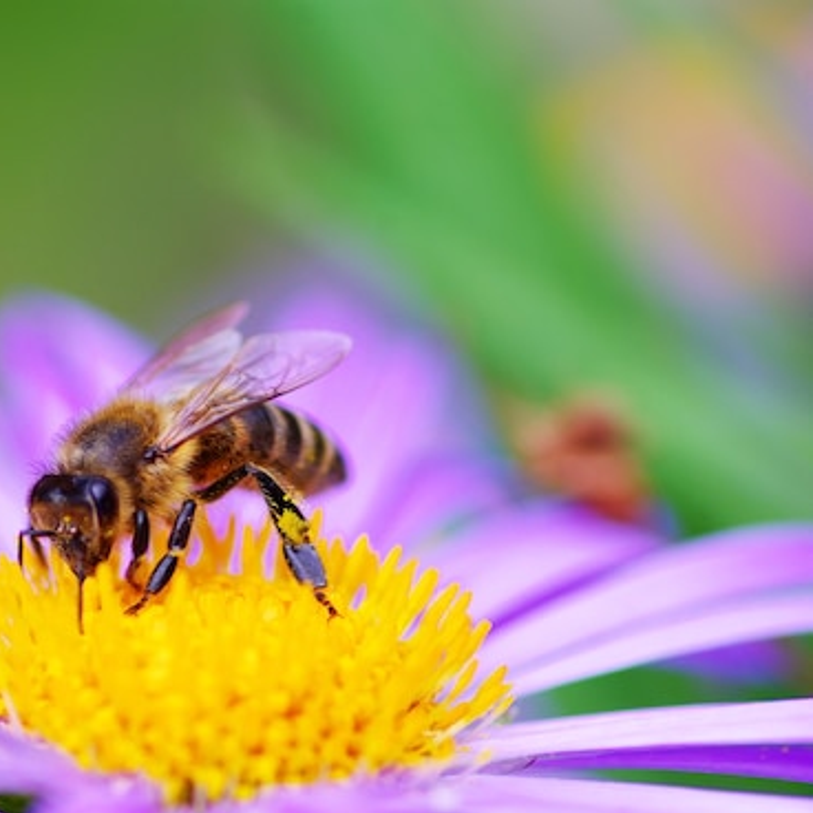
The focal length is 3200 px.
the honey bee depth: 4 inches.
